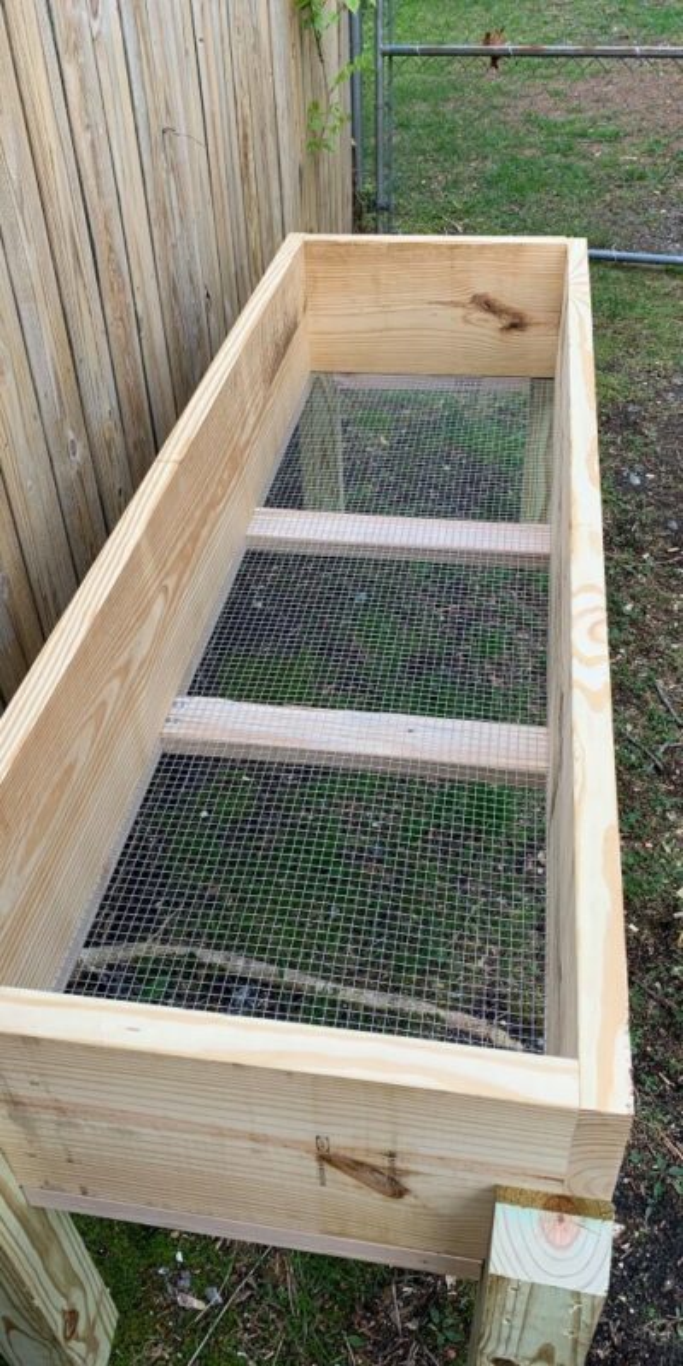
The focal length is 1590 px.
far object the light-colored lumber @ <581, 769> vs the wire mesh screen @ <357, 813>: The wire mesh screen.
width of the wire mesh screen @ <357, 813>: 0.65 m.
